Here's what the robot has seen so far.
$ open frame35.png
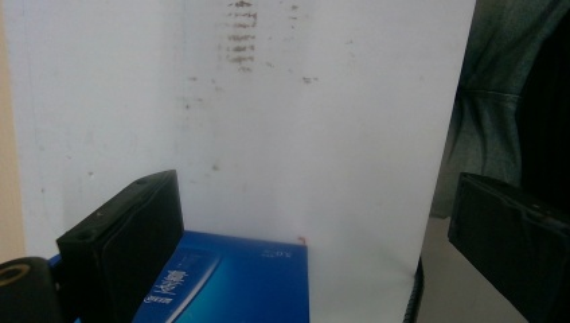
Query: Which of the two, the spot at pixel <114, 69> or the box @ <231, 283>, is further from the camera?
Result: the spot at pixel <114, 69>
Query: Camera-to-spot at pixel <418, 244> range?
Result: 13.9 inches
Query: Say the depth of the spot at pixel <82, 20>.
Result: 12.5 inches
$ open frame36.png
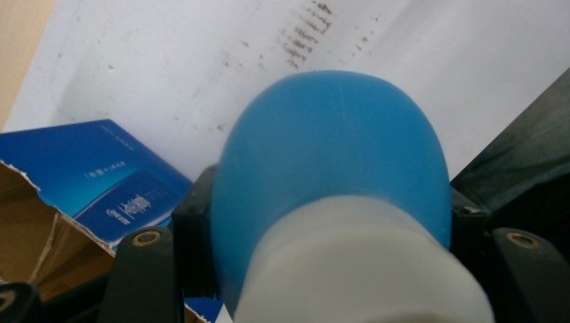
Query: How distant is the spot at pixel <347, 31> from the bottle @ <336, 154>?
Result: 11.0 inches
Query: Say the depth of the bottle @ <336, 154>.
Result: 3.1 inches
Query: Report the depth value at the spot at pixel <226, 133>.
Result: 14.3 inches
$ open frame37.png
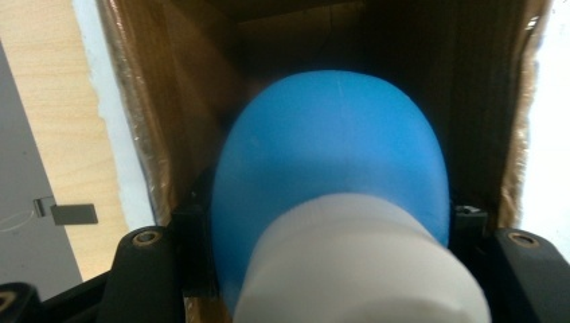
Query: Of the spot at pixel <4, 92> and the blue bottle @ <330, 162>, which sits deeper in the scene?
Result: the spot at pixel <4, 92>
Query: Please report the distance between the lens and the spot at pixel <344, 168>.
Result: 2.7 inches
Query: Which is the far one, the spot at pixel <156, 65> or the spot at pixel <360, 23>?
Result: the spot at pixel <360, 23>
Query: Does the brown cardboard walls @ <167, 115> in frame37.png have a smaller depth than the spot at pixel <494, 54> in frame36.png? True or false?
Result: true
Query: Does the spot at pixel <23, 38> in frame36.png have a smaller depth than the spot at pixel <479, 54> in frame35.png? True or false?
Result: true
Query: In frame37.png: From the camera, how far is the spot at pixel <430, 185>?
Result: 2.9 inches
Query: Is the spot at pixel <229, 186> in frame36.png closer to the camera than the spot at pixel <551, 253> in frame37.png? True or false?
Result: false
